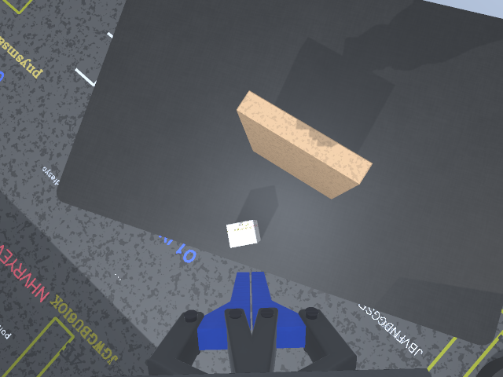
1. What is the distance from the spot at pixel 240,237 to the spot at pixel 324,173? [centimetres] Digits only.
11
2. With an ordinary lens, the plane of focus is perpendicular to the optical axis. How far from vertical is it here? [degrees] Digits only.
82
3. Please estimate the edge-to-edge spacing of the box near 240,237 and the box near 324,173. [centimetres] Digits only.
7
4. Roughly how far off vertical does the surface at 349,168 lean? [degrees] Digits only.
90
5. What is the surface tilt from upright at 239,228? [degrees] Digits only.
90
